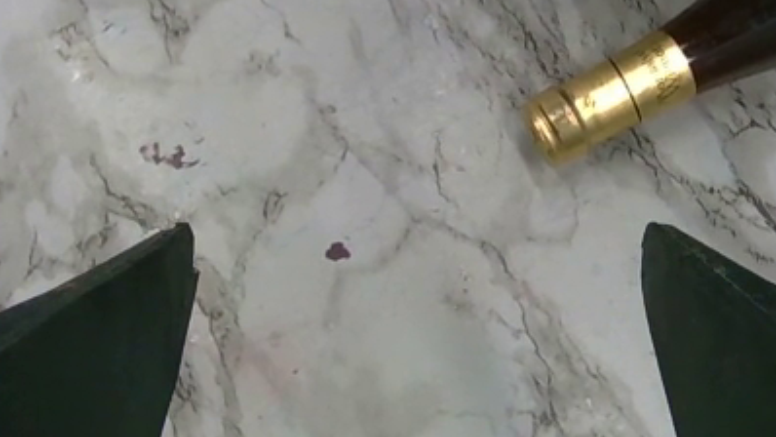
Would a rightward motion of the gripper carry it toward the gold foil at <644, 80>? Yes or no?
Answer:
yes
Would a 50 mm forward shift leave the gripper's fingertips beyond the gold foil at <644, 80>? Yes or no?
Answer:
no
